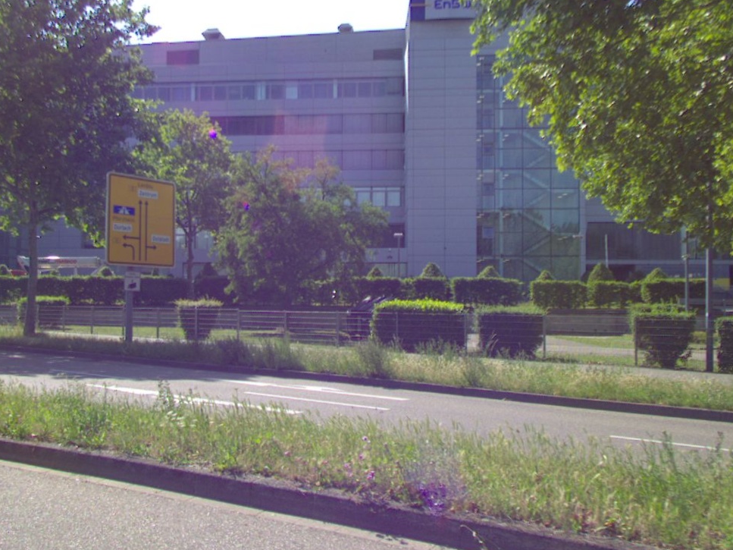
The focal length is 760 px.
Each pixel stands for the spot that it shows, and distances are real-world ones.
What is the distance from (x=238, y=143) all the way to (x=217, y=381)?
213 feet

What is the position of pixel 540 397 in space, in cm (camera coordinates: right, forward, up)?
(282, 1287, -196)

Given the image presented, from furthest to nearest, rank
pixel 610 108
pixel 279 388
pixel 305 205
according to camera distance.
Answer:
pixel 305 205
pixel 610 108
pixel 279 388

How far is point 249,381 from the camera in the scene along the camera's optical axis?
15.5 m

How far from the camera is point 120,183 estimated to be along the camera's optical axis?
2177 centimetres

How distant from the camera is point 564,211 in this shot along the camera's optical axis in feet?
248

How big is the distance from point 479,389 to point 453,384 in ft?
1.75

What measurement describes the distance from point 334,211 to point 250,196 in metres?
4.97

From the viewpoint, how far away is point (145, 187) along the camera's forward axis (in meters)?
22.6

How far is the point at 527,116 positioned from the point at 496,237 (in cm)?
5992

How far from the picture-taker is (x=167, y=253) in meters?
23.2

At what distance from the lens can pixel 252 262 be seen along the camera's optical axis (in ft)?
116

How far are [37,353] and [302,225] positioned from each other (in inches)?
662

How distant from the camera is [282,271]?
125 feet

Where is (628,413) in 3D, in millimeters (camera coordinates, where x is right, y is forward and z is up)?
(3901, 12008, -2041)

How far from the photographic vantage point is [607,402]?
12.3m

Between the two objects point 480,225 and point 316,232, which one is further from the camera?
point 480,225

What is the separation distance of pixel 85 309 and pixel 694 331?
1422 inches

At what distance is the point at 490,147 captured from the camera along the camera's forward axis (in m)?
71.9

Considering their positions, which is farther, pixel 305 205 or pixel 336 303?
pixel 336 303

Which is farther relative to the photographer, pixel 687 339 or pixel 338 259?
pixel 338 259

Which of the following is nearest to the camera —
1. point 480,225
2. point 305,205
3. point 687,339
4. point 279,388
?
point 279,388

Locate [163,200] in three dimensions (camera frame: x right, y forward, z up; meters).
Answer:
(-6.37, 23.09, 2.26)
